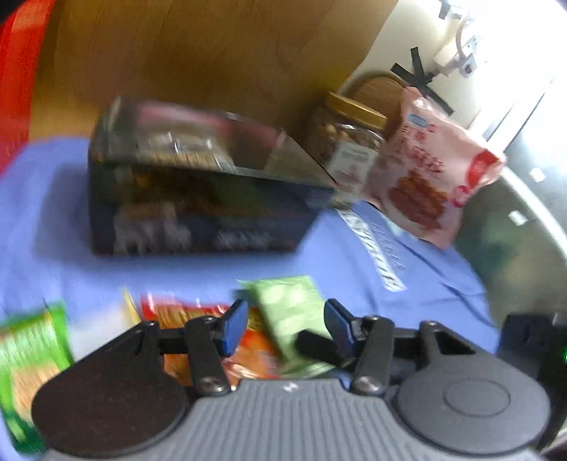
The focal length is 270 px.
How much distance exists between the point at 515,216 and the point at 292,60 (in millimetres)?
546

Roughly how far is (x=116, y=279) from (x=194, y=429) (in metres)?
0.146

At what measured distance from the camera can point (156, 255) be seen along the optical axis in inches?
7.09

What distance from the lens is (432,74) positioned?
1.154 ft

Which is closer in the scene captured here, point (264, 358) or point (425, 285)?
point (264, 358)

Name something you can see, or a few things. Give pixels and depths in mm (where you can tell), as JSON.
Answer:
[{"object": "pink snack bag", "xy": [436, 174], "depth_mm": 369}, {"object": "bright green bag", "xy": [28, 365]}]

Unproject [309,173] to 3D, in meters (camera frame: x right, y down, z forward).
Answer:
(0.018, -0.067, 0.247)

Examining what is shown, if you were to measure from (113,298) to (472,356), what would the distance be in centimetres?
18.9

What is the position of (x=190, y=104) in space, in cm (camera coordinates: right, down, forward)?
(-12.7, -17.6, 28.2)

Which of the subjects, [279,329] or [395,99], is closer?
[279,329]

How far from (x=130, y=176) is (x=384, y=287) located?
26.4 cm

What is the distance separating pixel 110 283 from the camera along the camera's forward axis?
14.6 centimetres

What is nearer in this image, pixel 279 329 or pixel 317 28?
pixel 279 329

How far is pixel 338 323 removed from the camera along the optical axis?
0.108 meters

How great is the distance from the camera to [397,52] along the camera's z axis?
0.310 m

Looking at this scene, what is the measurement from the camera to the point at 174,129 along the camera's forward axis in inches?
9.09

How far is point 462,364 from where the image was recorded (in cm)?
6.0

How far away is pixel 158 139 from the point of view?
0.741ft
